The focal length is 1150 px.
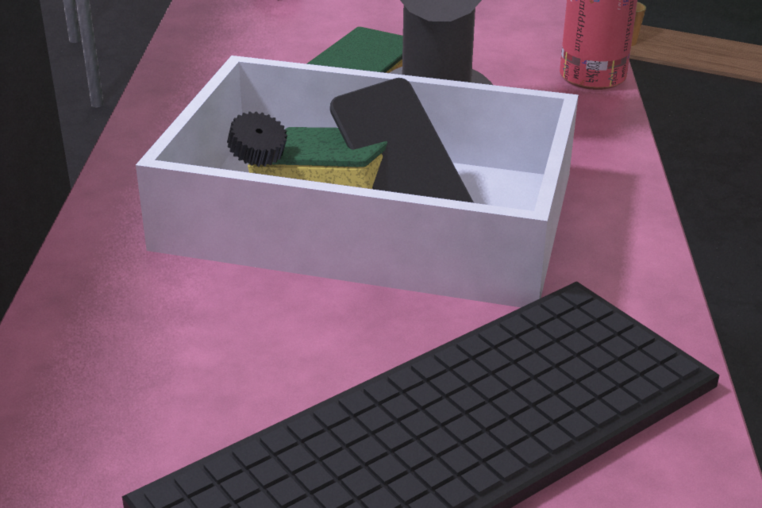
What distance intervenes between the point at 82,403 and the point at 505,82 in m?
0.572

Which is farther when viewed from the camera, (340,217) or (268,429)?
(340,217)

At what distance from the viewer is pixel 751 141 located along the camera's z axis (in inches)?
96.85

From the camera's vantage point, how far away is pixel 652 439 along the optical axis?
0.707 metres

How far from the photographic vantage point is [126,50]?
2833mm

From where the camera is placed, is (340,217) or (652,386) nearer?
(652,386)

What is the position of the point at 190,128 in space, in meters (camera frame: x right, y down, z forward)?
(-0.149, -0.098, 0.901)

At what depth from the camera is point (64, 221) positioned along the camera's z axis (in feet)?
2.988

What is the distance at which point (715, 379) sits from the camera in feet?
2.425

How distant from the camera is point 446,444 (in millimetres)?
677

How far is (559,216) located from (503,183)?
6.6 cm

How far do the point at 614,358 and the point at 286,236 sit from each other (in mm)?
251

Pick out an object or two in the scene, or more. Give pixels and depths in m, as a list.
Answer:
- keyboard [459, 419]: 0.695 m

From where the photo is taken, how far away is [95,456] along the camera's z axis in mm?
691

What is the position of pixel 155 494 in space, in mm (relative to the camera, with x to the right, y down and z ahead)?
(-126, 134, 642)

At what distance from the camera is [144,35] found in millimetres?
2911

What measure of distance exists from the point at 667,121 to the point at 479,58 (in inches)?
57.55

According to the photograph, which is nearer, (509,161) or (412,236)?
(412,236)
